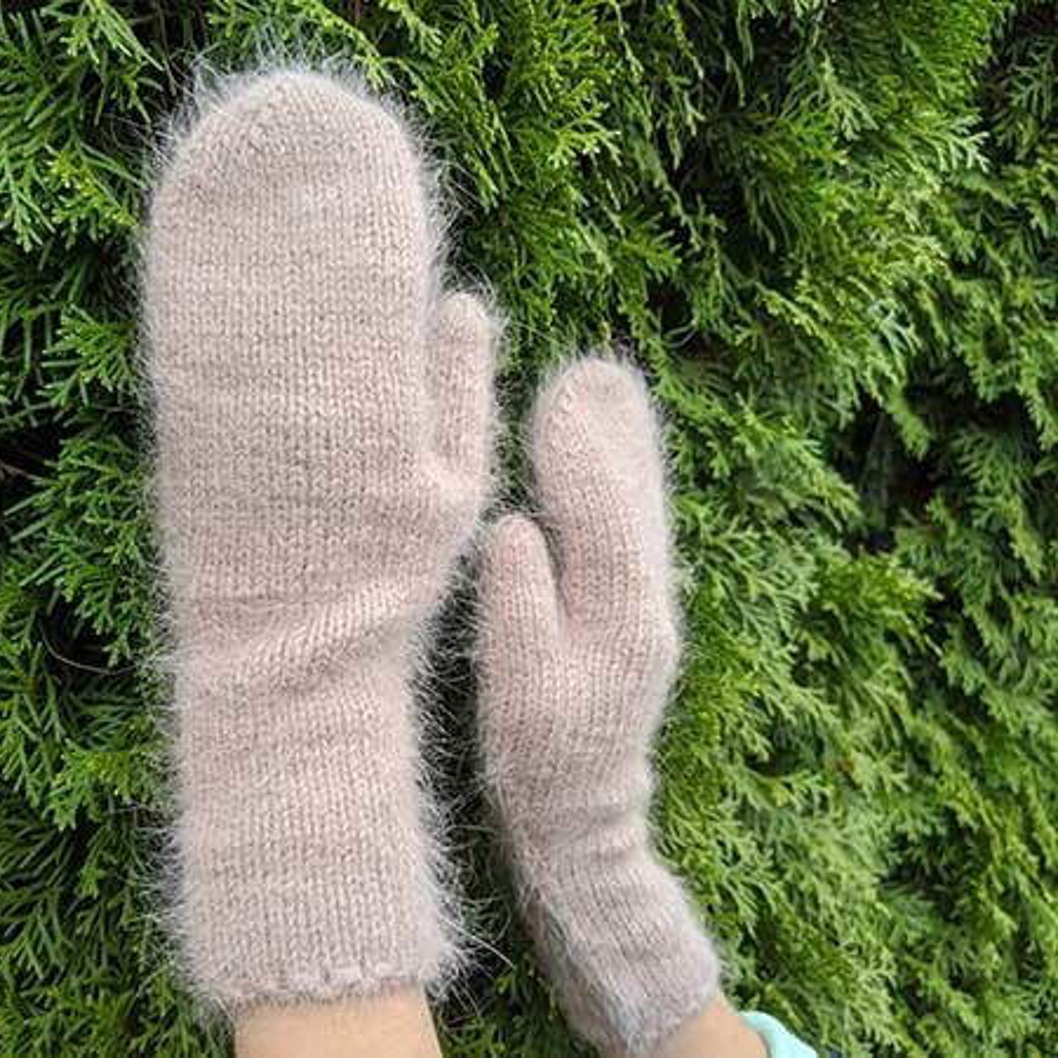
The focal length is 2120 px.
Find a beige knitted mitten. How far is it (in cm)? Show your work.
Pixel: (309, 532)
Endpoints: (302, 74), (309, 998)
Size in the image = √((309 - 302)² + (998 - 74)²) = 924 px
Real size ≈ 28.5 cm
Depth = focal length · real size / size in the image = 2120 · 28.5 / 924 = 65.4 cm
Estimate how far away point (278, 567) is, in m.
0.659
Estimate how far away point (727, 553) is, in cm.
80.3
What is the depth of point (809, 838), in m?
0.839
